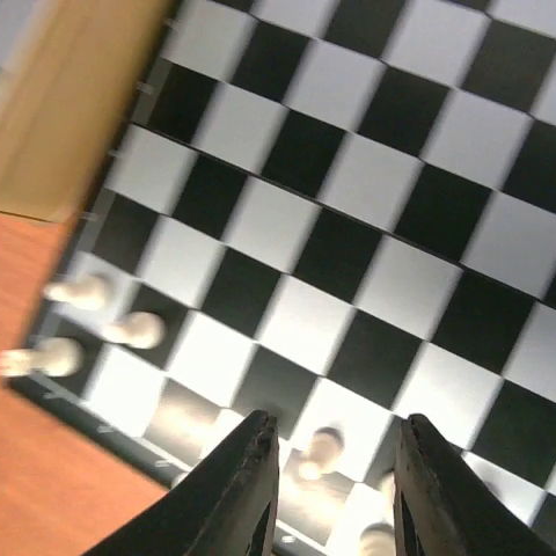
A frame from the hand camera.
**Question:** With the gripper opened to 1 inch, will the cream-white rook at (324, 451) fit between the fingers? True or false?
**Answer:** true

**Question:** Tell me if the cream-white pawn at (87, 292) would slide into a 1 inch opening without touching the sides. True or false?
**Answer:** true

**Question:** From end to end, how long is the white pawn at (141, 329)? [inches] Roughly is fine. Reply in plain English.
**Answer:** Looks like 1 inch.

